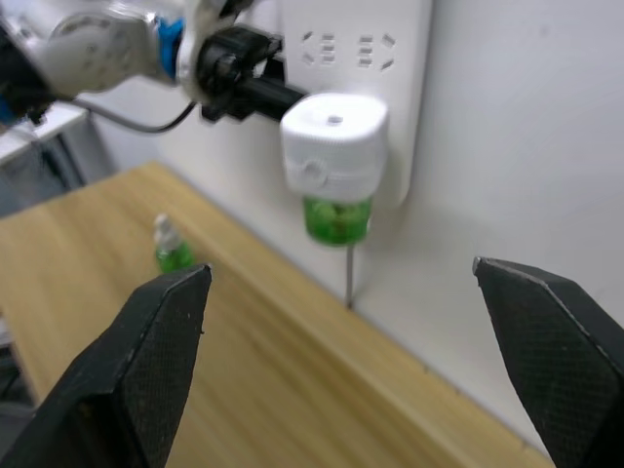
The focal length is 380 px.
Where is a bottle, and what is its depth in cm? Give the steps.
Pixel: (174, 255)
Edge pixels: (156, 248), (182, 237)
Size in pixels = √((182 - 156)² + (248 - 237)²) = 28 px
Physical size ≈ 3.3 cm
Distance from the camera = focal length × physical size / size in pixels = 380 × 3.3 / 28 = 44.8 cm
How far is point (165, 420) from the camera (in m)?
0.070
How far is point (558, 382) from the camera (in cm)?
7.0
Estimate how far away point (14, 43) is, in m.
0.246
